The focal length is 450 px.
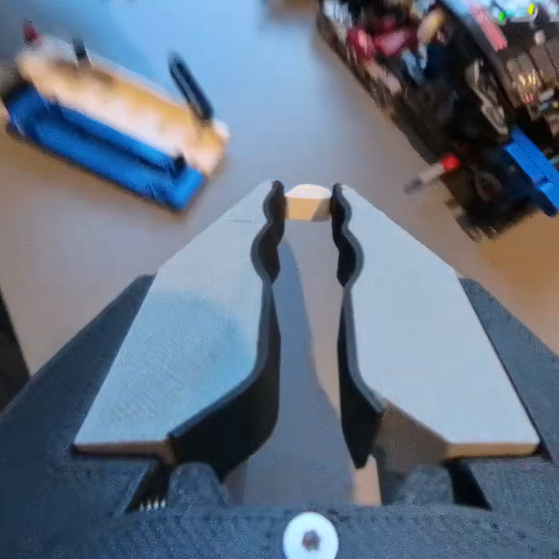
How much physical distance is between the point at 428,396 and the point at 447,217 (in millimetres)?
184

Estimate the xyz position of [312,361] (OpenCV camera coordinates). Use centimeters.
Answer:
(1.4, 3.4, 19.8)

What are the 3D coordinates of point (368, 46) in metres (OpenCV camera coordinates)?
(0.050, -0.132, 0.239)

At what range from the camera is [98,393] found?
0.075 meters

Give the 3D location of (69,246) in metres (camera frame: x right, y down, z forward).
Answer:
(-0.088, -0.015, 0.197)

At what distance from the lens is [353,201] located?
12.0 cm

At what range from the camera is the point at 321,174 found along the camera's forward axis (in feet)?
0.756

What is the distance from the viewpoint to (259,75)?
245mm

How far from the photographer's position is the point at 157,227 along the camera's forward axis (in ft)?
0.677

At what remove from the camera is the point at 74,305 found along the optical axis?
0.622 ft

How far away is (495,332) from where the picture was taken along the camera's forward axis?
3.21 inches

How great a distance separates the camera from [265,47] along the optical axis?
0.831 feet

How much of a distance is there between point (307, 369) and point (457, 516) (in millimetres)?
144

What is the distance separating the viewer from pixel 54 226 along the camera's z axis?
199 millimetres
